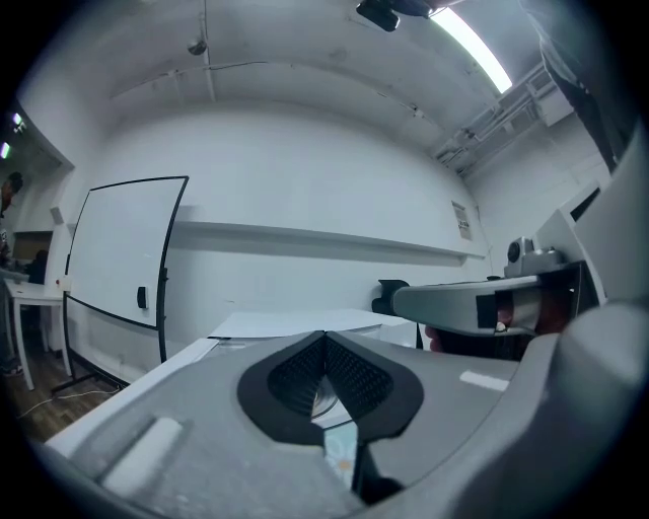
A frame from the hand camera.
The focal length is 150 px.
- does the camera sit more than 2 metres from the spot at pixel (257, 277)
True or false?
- False.
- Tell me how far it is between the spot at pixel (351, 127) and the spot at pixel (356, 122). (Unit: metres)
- Approx. 0.192 metres.
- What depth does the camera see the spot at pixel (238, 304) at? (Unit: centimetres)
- Approx. 95.6 centimetres.
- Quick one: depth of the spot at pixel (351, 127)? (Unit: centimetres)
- Approx. 146.6 centimetres.
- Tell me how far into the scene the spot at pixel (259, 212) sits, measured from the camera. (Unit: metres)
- Approx. 0.974 metres.
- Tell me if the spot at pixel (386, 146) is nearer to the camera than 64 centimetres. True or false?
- False.
